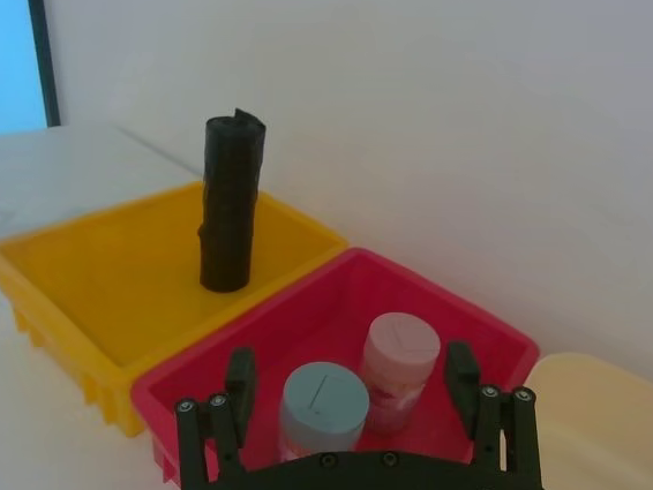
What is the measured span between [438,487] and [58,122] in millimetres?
896

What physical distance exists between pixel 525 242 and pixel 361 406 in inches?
9.11

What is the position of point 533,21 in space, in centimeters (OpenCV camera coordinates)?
(15.2, -16.5, 33.3)

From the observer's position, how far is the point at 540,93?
0.347 meters

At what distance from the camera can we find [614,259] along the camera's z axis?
35.7 centimetres

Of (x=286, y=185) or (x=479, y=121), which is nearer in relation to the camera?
(x=479, y=121)

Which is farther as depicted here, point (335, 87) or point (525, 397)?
point (335, 87)

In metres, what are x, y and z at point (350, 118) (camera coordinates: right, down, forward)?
(0.024, -0.126, 0.455)

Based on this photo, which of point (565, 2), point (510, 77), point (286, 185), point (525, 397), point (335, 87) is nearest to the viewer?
point (525, 397)

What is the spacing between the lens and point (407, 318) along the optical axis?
0.319m

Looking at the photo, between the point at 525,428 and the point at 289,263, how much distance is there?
1.126 feet

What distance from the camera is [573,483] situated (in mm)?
321

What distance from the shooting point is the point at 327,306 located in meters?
0.400

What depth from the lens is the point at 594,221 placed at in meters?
0.356

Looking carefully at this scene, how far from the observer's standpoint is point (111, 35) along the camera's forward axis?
0.627 metres

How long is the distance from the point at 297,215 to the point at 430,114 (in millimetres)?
156

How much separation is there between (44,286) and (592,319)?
0.462m

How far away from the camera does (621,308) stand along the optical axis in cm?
36.6

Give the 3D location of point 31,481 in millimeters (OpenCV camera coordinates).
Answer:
(-177, 142, 268)

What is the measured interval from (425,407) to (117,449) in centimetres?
22.3

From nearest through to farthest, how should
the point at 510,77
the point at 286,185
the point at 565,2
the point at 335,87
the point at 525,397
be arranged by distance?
the point at 525,397 → the point at 565,2 → the point at 510,77 → the point at 335,87 → the point at 286,185

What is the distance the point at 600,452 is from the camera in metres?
0.340

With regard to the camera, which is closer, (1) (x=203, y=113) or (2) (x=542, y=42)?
(2) (x=542, y=42)
